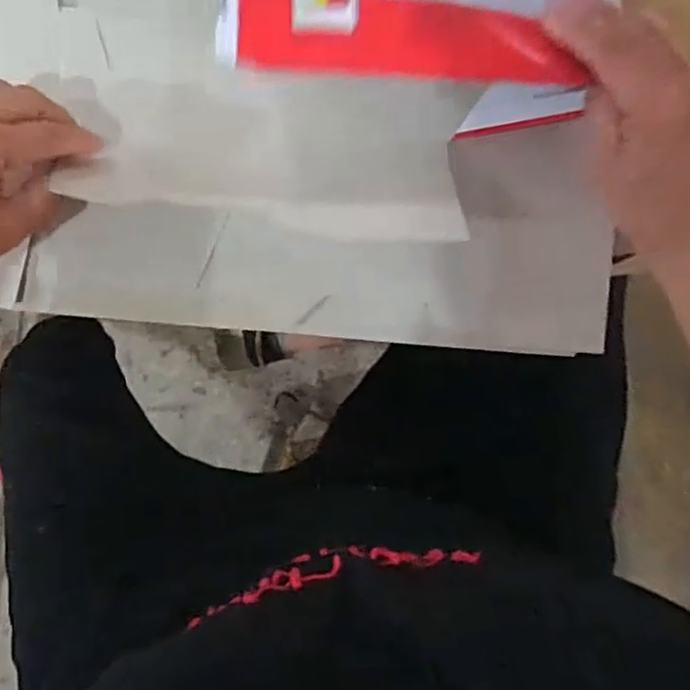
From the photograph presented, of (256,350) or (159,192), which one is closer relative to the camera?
(159,192)

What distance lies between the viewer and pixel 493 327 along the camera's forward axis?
1.377ft

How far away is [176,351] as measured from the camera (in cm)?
107.2

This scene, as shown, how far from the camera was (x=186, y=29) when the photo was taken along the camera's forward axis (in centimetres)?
37.6

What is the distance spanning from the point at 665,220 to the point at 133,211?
29.1cm

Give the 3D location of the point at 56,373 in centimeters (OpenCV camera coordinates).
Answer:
(-27.4, 2.7, 60.7)

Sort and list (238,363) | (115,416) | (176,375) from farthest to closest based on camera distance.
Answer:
1. (176,375)
2. (238,363)
3. (115,416)

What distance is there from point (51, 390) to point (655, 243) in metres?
0.502

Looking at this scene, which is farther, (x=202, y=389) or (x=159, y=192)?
(x=202, y=389)

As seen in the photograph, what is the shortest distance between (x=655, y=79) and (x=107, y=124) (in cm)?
30.0

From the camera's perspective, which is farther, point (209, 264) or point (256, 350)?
point (256, 350)

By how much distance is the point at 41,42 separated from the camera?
1.203ft

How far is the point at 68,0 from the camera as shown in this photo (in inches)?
14.57

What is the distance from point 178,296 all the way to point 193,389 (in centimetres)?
71.0

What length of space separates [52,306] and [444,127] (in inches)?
10.16

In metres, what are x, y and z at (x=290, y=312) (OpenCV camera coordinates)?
(-0.034, -0.021, 0.398)

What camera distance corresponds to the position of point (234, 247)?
1.288 feet

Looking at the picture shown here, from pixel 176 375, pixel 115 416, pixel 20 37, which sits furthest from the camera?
pixel 176 375

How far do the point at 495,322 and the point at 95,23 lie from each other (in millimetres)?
306

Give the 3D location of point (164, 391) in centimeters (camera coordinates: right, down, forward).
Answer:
(-29.5, 7.3, 106.6)

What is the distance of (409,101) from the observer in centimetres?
39.9

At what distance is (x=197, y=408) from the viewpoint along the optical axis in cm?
106.7

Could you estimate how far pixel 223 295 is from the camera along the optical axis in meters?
0.389
